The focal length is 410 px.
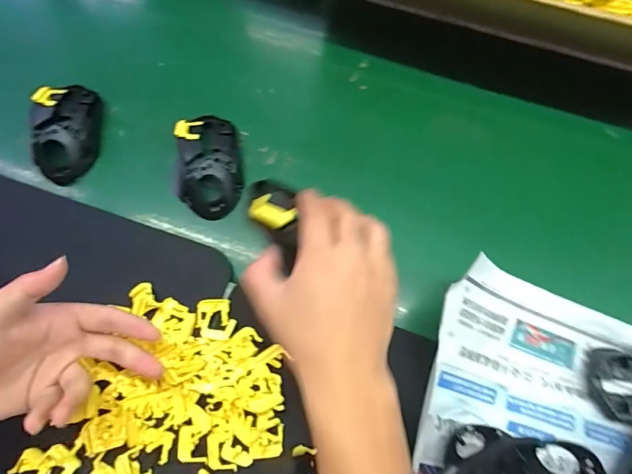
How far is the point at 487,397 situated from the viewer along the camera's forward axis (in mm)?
357

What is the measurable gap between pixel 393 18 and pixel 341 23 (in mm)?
67

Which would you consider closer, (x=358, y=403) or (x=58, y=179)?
(x=358, y=403)

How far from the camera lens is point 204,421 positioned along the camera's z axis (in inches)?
13.85

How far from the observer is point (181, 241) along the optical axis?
0.412m

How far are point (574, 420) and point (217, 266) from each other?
0.348 metres

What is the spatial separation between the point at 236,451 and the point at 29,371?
6.78 inches

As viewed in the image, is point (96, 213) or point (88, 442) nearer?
point (88, 442)

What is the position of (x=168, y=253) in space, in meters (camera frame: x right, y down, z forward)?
(-0.145, 0.016, 0.402)

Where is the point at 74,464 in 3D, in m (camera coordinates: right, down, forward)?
(-0.204, 0.193, 0.343)

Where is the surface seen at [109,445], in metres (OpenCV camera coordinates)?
(-0.174, 0.176, 0.342)

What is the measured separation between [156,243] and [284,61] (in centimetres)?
26.9

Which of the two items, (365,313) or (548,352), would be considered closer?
(365,313)

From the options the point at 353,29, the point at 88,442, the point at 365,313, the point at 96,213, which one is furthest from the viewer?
the point at 353,29

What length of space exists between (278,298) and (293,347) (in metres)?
0.035

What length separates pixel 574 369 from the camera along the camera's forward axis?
1.237 feet

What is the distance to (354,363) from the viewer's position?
25.1cm

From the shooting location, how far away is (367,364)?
9.99 inches

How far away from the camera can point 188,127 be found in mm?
442

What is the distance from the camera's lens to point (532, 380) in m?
0.365

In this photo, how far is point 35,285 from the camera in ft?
0.918

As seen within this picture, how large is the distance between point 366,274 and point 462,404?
0.550 ft

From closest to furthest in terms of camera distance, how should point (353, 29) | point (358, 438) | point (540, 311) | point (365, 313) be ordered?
point (358, 438) → point (365, 313) → point (540, 311) → point (353, 29)
